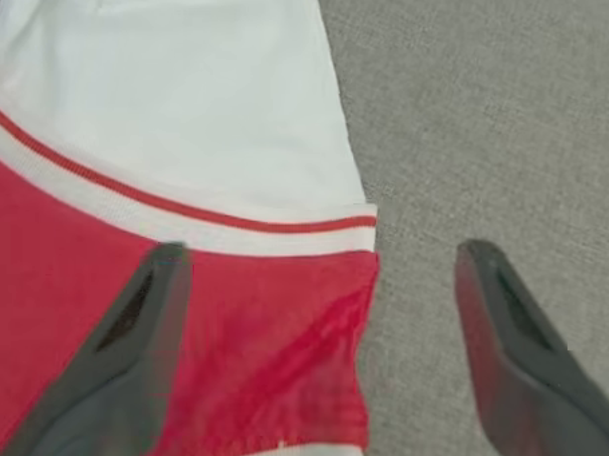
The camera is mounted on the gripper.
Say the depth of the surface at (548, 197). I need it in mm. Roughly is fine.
252 millimetres.
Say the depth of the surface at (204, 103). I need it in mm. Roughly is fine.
232 millimetres.
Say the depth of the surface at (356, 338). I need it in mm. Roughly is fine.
210 millimetres.
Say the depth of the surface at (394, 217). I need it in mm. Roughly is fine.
237 millimetres.
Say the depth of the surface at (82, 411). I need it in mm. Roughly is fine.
75 millimetres.
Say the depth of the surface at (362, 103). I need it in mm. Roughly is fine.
253 millimetres.
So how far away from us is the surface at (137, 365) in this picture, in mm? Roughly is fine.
82 millimetres.
